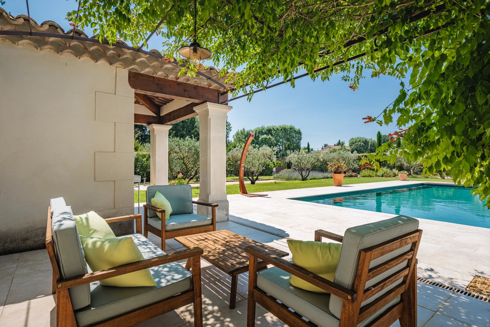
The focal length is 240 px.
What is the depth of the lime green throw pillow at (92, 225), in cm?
197.3
